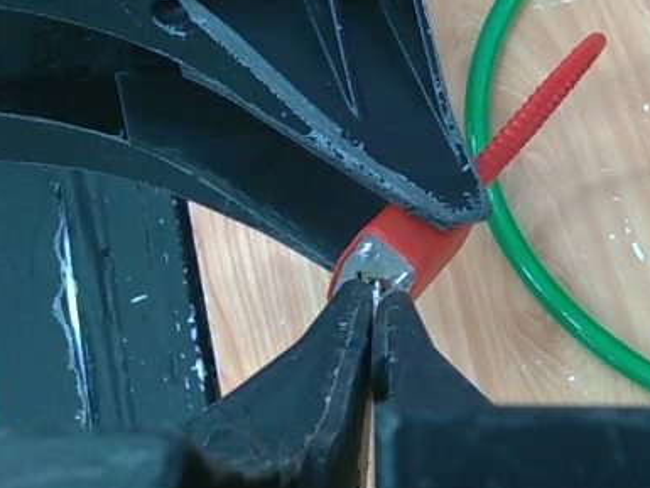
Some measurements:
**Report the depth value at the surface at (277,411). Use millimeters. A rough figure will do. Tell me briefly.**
86 millimetres from the camera.

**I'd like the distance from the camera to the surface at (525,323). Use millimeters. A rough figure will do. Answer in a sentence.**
I'd estimate 330 millimetres.

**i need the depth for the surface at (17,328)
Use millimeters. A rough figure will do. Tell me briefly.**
Looks like 404 millimetres.

